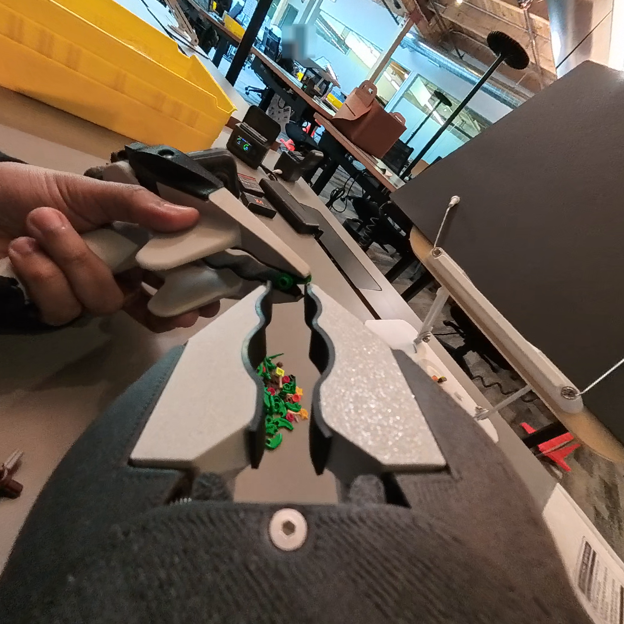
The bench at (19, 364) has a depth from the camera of 6.4 inches.
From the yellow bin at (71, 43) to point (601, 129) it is 23.1 inches.
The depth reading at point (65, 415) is 6.4 inches.
